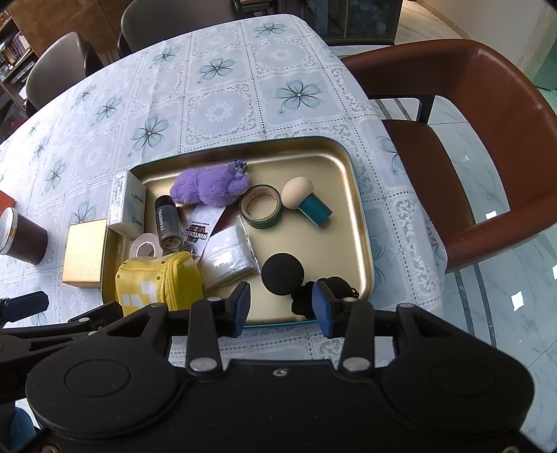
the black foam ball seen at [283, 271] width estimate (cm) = 3.8
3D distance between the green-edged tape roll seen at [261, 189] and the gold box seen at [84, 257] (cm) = 24.8
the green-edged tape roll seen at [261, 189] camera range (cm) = 29.5
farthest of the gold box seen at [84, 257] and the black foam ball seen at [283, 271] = gold box
